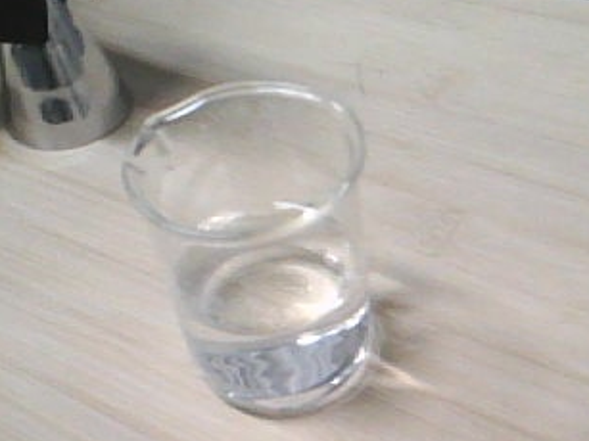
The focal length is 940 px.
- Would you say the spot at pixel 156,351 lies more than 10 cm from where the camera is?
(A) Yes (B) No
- (A)
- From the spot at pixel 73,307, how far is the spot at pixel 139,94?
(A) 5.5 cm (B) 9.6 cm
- (B)
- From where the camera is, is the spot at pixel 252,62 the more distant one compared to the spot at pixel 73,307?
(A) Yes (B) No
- (A)
